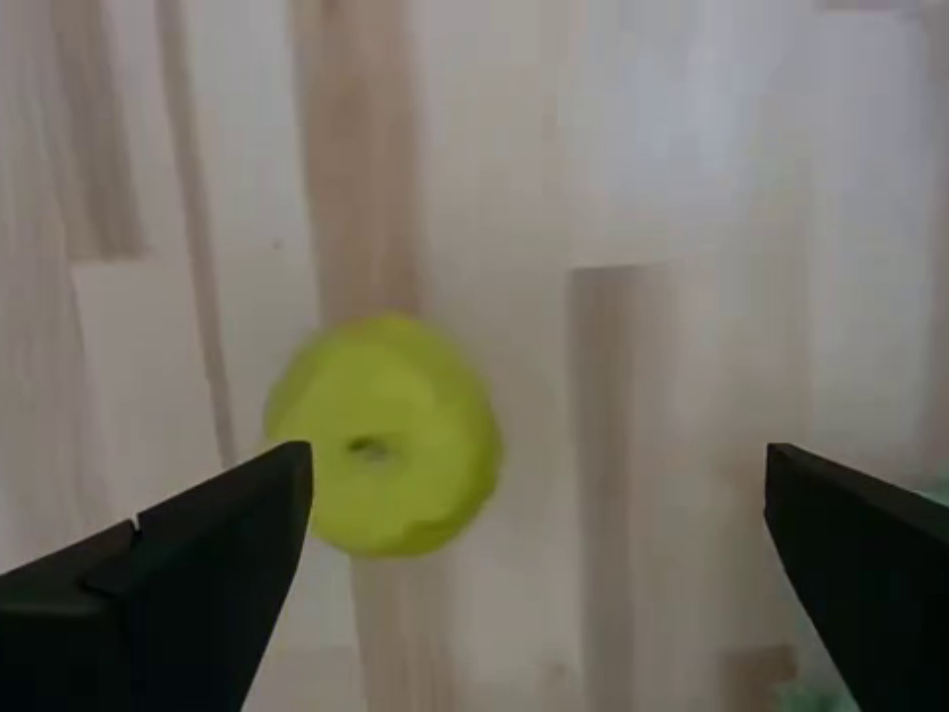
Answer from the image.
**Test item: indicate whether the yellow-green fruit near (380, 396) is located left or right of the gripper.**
Left.

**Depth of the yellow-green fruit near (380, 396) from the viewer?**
18.8 centimeters.

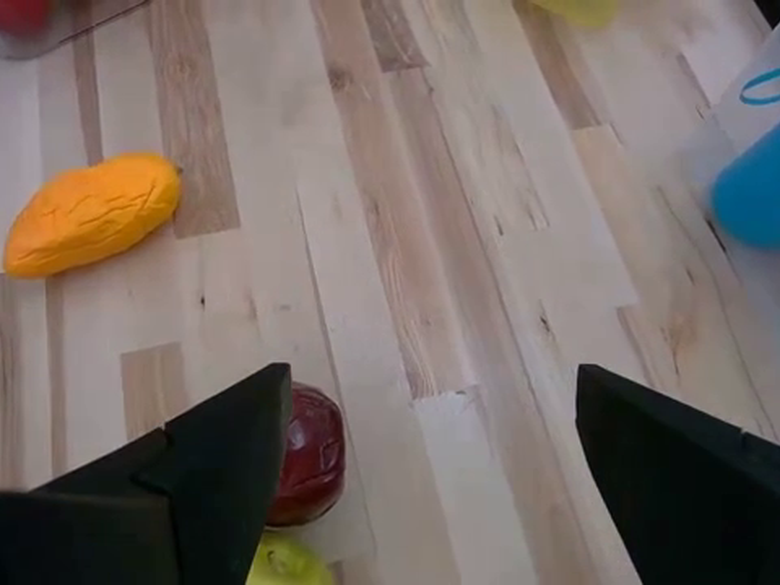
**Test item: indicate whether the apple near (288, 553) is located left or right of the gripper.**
Left.

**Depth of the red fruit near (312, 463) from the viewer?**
26.0 centimeters.

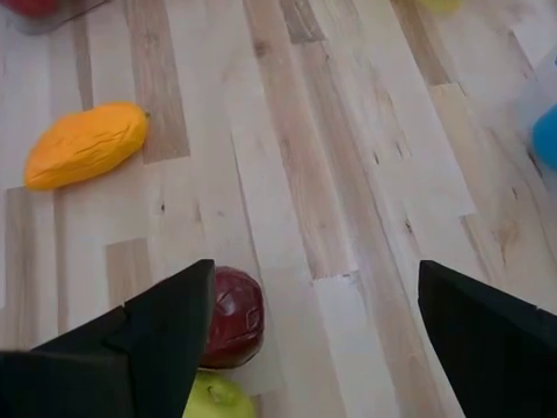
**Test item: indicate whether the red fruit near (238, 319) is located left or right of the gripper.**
Left.

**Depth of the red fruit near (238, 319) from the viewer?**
26.1 centimeters.

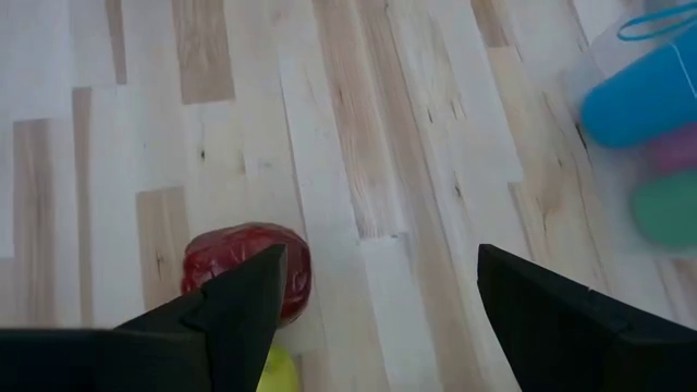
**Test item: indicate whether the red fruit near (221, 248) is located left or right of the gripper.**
Left.

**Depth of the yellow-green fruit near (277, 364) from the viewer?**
23.4 centimeters.

